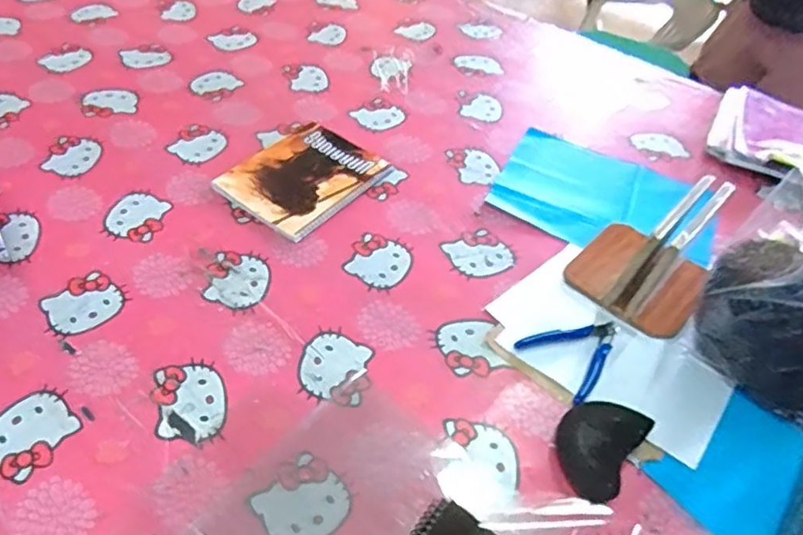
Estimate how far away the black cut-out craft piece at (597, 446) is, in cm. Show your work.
Endpoints: (623, 405), (576, 495)
True size ~ 9.4 cm
Size in pixels = sqrt((623 - 576)**2 + (495 - 405)**2) = 102 px
Focal length ~ 600 px
Distance = focal length * true size / size in pixels = 600 * 9.4 / 102 = 55.3 cm
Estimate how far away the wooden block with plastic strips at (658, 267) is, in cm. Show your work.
Endpoints: (709, 175), (614, 317)
True size ~ 19.1 cm
Size in pixels = sqrt((709 - 614)**2 + (317 - 175)**2) = 171 px
Distance = focal length * true size / size in pixels = 600 * 19.1 / 171 = 67.0 cm
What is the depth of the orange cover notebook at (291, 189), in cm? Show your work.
Endpoints: (212, 186), (390, 165)
True size ~ 24.0 cm
Size in pixels = sqrt((390 - 212)**2 + (186 - 165)**2) = 179 px
Distance = focal length * true size / size in pixels = 600 * 24.0 / 179 = 80.4 cm
